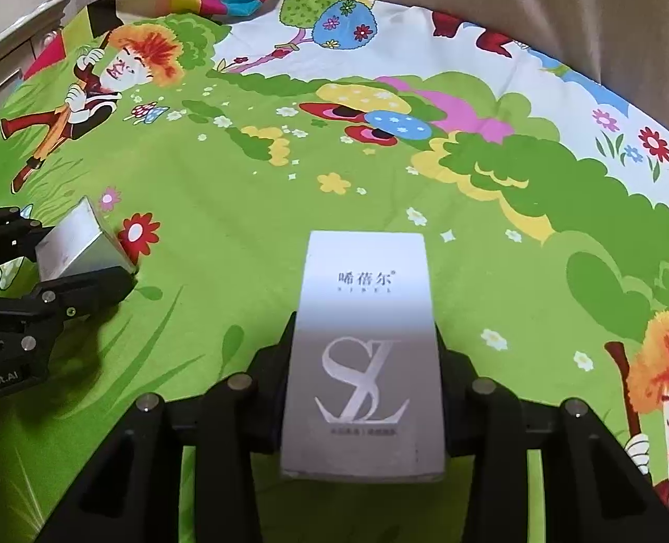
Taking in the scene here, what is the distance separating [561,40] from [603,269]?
243mm

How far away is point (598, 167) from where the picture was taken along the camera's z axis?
7.31 inches

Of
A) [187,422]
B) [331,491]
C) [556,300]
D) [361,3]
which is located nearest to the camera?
[187,422]

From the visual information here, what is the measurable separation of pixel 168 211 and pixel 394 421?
0.549 ft

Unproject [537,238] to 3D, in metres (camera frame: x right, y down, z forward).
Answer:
(0.116, -0.017, 0.157)

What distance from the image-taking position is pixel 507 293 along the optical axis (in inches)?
5.40

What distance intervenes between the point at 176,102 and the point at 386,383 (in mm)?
324

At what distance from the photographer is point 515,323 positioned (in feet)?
0.42

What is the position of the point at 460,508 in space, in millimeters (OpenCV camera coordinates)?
(42, 88, 86)

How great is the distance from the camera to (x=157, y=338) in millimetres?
127

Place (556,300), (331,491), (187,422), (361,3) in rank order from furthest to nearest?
1. (361,3)
2. (556,300)
3. (331,491)
4. (187,422)

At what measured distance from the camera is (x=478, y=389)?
0.249 feet

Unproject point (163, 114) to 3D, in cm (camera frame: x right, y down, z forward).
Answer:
(-17.0, -14.6, 25.1)

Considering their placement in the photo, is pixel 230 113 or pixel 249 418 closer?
pixel 249 418

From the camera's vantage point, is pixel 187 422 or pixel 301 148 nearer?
pixel 187 422

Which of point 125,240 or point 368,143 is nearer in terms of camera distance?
point 125,240

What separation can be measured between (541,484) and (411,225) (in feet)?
0.46

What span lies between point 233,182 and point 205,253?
2.19 inches

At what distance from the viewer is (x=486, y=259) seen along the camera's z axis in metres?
0.15

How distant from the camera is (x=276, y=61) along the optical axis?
0.32 meters

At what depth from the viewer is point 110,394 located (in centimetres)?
11.0

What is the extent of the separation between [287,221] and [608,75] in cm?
33.8

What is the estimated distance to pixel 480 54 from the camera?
0.25 meters
